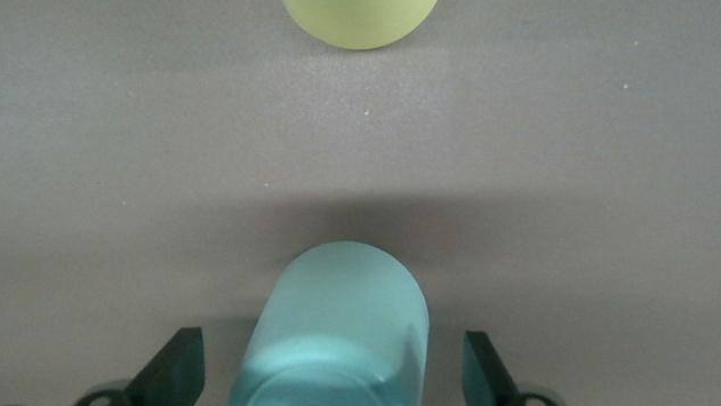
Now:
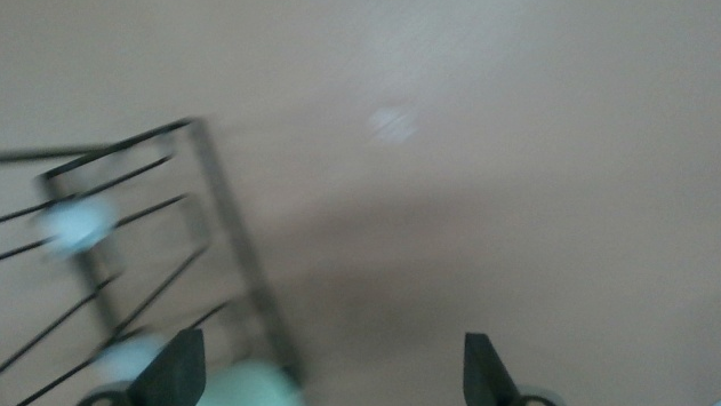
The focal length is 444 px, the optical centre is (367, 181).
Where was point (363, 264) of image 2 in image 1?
out of view
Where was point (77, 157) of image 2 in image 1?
out of view
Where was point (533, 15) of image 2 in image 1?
[109, 135]
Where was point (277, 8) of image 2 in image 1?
out of view
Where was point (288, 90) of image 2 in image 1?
out of view
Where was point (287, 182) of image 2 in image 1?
out of view
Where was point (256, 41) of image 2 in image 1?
out of view
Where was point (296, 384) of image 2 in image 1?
out of view
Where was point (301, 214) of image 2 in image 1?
out of view
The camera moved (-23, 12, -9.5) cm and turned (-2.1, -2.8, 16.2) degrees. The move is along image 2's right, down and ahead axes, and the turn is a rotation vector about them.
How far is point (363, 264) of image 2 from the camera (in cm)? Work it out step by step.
Match in image 1: out of view, so can't triangulate
Estimated depth ≈ 34.1 cm
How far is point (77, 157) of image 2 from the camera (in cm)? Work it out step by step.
Match in image 1: out of view, so can't triangulate
Estimated depth ≈ 34.4 cm
